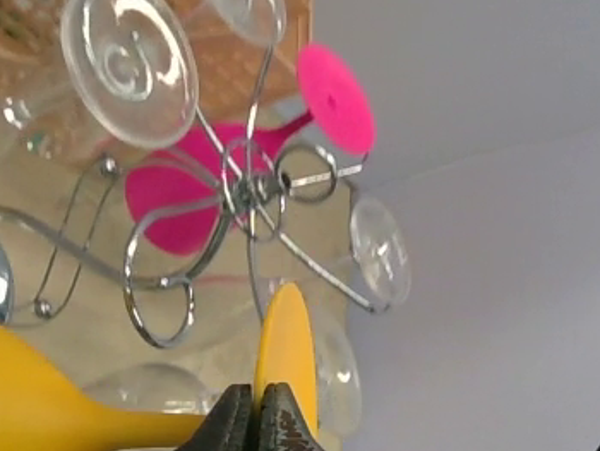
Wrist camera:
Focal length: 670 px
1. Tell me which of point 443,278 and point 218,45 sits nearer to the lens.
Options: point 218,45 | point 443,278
point 218,45
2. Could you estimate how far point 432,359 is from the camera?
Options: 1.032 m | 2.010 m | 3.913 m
1.032 m
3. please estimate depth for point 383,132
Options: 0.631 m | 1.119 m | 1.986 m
1.119 m
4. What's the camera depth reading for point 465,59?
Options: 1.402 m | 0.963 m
0.963 m
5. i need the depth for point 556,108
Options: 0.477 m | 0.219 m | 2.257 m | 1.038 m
1.038 m
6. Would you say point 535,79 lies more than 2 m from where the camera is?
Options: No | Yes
No
